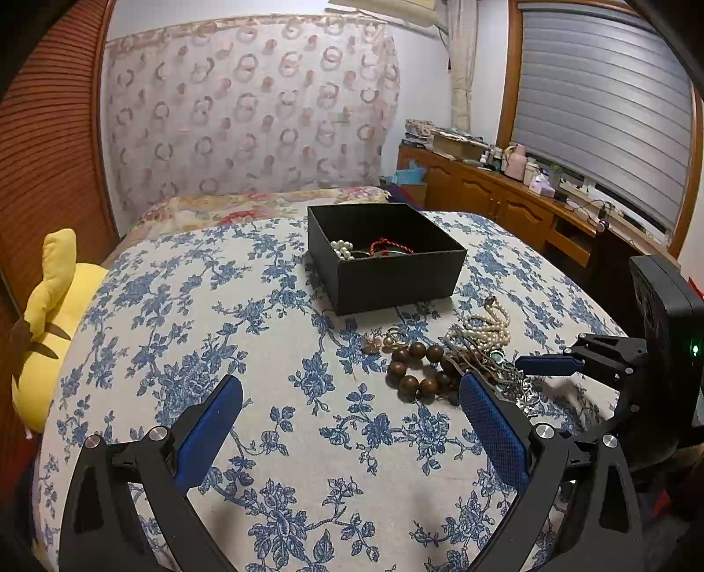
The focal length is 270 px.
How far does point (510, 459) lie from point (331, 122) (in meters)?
2.244

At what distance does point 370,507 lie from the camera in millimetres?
117

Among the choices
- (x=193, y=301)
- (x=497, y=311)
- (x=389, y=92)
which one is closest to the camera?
(x=193, y=301)

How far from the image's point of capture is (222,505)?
0.344 feet

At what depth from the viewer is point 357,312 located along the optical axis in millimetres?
242

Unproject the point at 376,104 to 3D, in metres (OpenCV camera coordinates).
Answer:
(0.202, -1.568, 1.768)

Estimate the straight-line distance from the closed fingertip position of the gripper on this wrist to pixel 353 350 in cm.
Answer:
7.9

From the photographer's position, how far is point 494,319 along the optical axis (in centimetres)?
25.3

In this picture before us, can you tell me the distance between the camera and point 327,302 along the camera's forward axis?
0.252 metres

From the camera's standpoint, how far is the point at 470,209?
1562 millimetres

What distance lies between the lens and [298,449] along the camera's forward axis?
142 mm

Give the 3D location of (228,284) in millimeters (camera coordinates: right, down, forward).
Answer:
(-128, -15, 260)

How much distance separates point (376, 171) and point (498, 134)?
42.84 inches

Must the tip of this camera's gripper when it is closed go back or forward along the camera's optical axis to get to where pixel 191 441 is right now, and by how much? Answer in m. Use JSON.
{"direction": "back", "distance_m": 0.067}

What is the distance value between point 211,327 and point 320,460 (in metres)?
0.145

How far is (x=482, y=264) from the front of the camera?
0.343 m

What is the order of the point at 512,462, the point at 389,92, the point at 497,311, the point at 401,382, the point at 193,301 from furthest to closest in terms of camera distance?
the point at 389,92 → the point at 497,311 → the point at 193,301 → the point at 401,382 → the point at 512,462

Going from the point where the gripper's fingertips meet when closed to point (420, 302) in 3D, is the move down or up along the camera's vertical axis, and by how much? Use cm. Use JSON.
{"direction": "up", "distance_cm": 3.2}

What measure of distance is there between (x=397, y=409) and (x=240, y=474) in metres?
0.110

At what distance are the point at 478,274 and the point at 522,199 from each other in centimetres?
126.7

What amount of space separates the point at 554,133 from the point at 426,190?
43.89 inches

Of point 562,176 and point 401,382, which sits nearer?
point 401,382

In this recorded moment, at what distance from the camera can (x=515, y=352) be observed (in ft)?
0.713

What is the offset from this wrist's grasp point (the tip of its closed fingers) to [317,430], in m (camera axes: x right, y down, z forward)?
(-0.021, 0.047, 0.024)

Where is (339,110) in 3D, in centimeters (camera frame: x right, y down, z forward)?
(-9.2, -147.1, 173.2)

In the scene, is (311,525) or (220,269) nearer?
(311,525)

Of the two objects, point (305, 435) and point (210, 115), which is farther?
point (210, 115)
